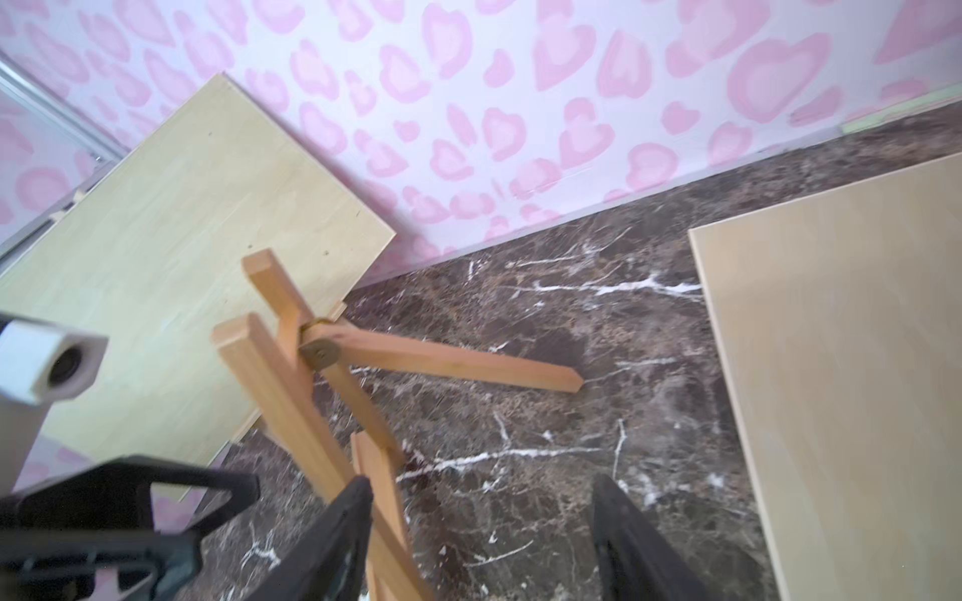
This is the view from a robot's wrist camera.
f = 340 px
Quick one: gripper-relative move to the small brown easel, all three components, in mm? No need to be exact. Digits only. Use signs: + is right and up and forward.

[-88, 1, 53]

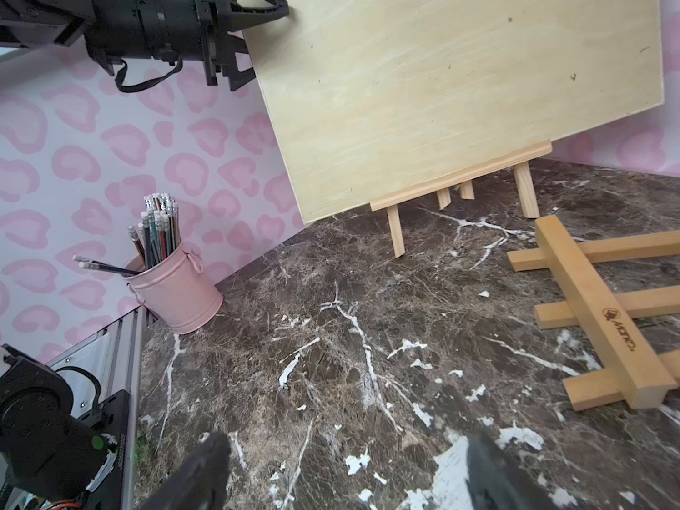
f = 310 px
Quick one: gripper-relative move to the top board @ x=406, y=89, all three components, in mm? No need to be exact. Digits only. Count right and up and forward as positive.

[73, 110, 366]

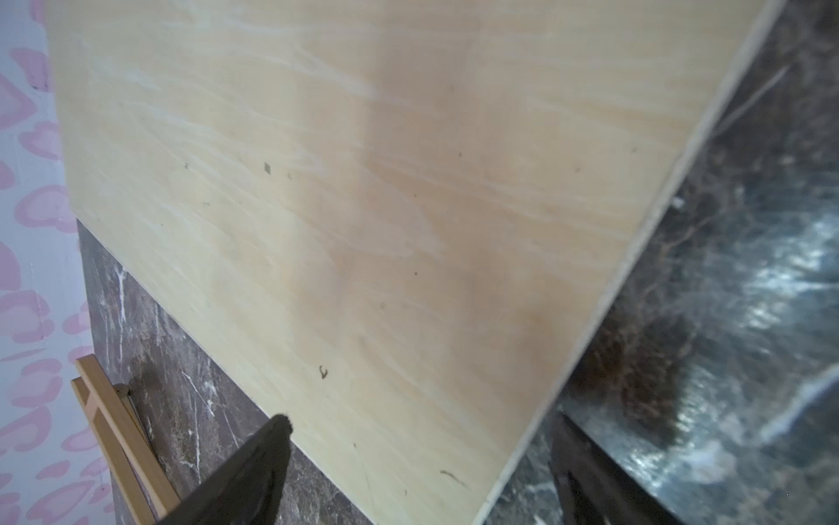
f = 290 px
Quick one: gripper-relative move to the plywood board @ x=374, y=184, all three components, in mm? No need to be exact. Digits only. Positive means right and up and forward.

[-18, 61, 59]

